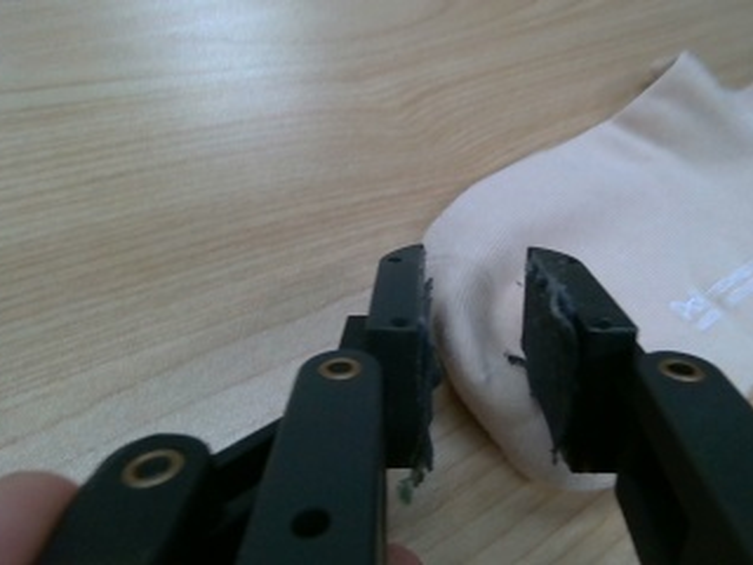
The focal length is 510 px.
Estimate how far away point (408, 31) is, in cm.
17.1
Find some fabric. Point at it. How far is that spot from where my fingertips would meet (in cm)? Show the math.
Where the fingertips would meet: at (472, 311), depth ≈ 11.2 cm
Fabric: at (721, 217), depth ≈ 15.1 cm
Forward = object depth - fingertip depth = 15.1 - 11.2 = 3.9 cm
Right of the fingertips ≈ 7.8 cm
Down from the fingertips ≈ -2.6 cm
Total distance = sqrt(forward^2 + right^2 + down^2) = sqrt(3.9^2 + 7.8^2 + (-2.6)^2) = 9.1 cm
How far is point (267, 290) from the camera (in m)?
0.11
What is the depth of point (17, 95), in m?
0.13
